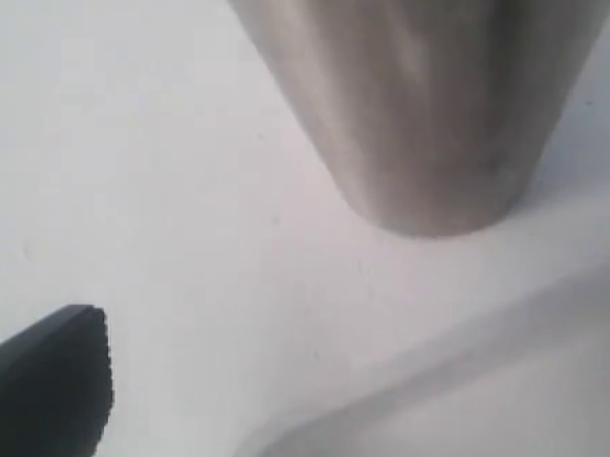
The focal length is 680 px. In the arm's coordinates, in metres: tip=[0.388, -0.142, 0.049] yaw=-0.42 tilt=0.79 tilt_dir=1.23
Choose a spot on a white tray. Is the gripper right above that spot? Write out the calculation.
White tray: pixel (505, 423)
Where the gripper would land: (393, 387)
Offset right in the image: about 0.027 m
Offset up in the image: about -0.009 m
Image right, in the arm's axes = (cos(yaw), sin(yaw)) = (cos(-0.42), sin(-0.42)) = (0.913, -0.408)
Image up, in the arm's axes = (-sin(yaw), cos(yaw)) = (0.408, 0.913)
Move = offset right * image right + offset up * image up = 0.027 * (0.913, -0.408) + (-0.009) * (0.408, 0.913) = (0.021, -0.019) m
Goal = tip + move = (0.388, -0.142) + (0.021, -0.019) = (0.409, -0.161) m
Distance to move = sqrt(0.021^2 + (-0.019)^2) = 0.028 m
Lined up (within 0.02 m)? 0.028 >= 0.02, so no
